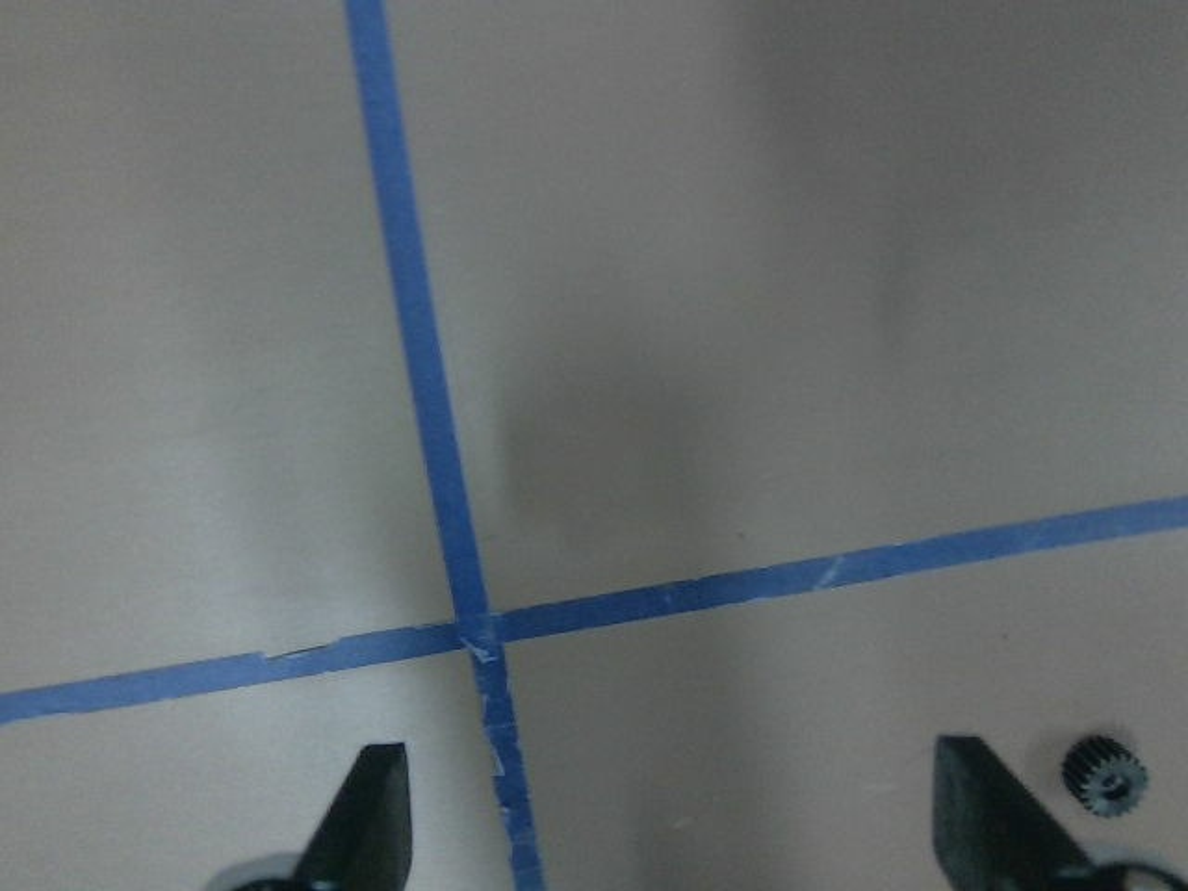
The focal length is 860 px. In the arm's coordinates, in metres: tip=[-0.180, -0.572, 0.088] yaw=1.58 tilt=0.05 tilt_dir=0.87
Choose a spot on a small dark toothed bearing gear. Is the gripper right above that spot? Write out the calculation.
Small dark toothed bearing gear: at (1103, 774)
Going straight down, the gripper lands at: (630, 597)
Error right in the image ≈ 0.144 m
Error up in the image ≈ -0.061 m
Image right, in the arm's axes = (cos(yaw), sin(yaw)) = (cos(1.58), sin(1.58)) = (-0.009, 1.000)
Image up, in the arm's axes = (-sin(yaw), cos(yaw)) = (-1.000, -0.009)
Move = error right × image right + error up × image up = 0.144 × (-0.009, 1.000) + (-0.061) × (-1.000, -0.009) = (0.060, 0.145) m
New position = tip + move = (-0.180, -0.572) + (0.060, 0.145) = (-0.120, -0.427) m
Length of the move = √(0.060² + 0.145²) = 0.157 m
Lined up (within 0.02 m)? 0.157 ≥ 0.02, so no
